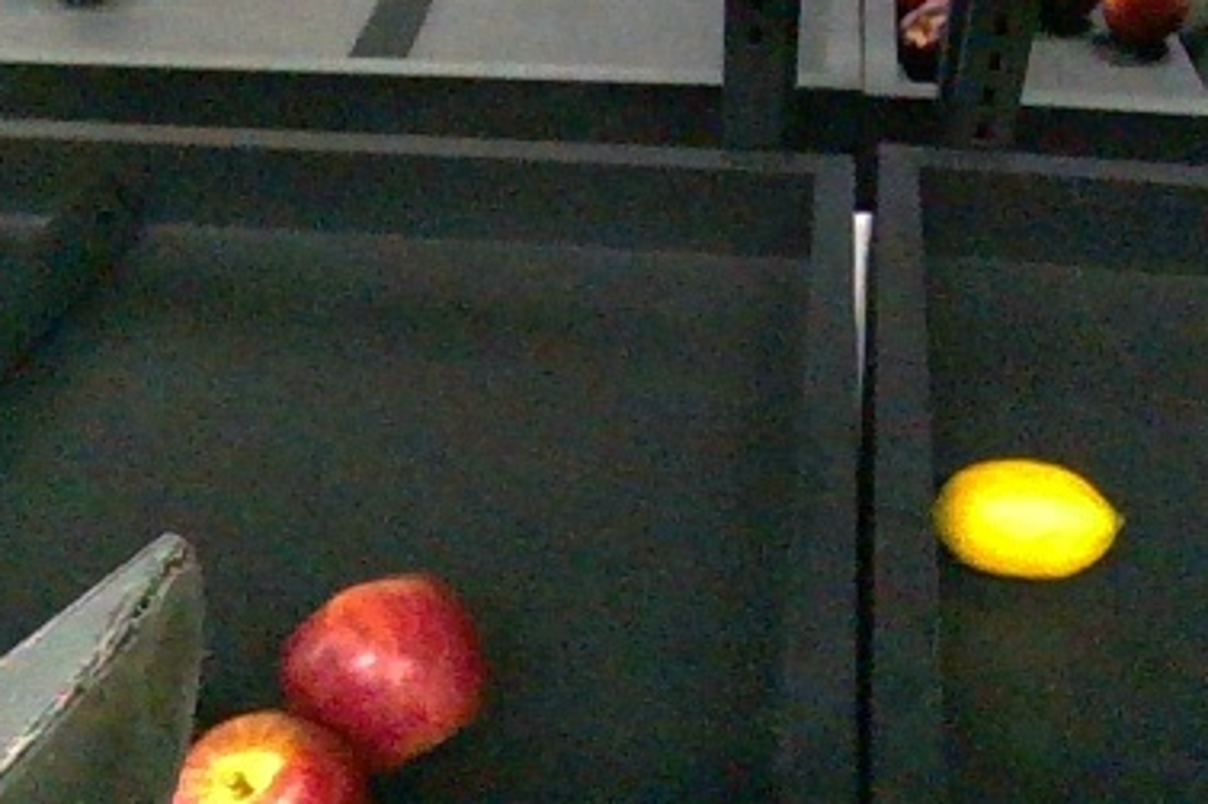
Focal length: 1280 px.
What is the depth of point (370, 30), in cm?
114.6
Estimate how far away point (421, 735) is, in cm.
52.1
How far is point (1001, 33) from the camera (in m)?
0.852
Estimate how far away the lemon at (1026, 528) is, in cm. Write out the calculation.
Real span ≈ 6.0 cm
Endpoints: (1026, 459), (1026, 578)
Span in pixels = 578 - 459 = 119 px
Distance from the camera = focal length × real span / span in pixels = 1280 × 6.0 / 119 = 64.5 cm
